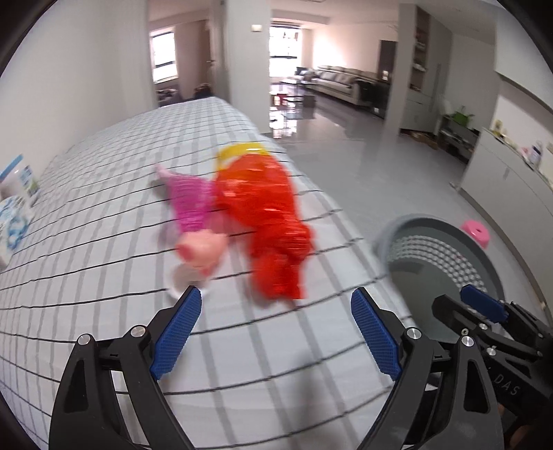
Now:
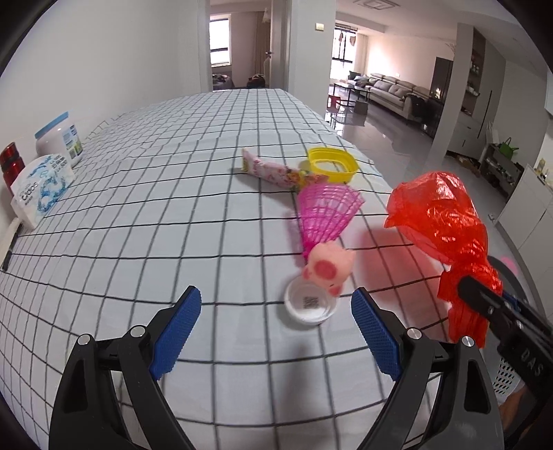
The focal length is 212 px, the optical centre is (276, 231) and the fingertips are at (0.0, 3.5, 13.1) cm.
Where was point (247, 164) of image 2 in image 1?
[162, 177]
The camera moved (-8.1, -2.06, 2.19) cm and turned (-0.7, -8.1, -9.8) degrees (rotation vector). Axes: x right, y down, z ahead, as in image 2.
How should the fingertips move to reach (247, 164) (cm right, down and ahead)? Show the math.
Same point in image 1: (162, 177)
Lens distortion: too large to triangulate
Depth by eye ≈ 26.7 cm
Right of the camera ≈ -3.8 cm
Down from the camera ≈ -8.6 cm
Offset = (right, down, depth) - fingertips = (-3.8, -8.6, 26.7) - (0.0, 3.5, 13.1) = (-3.8, -12.1, 13.6) cm
Would closing now pinch that exact spot? no
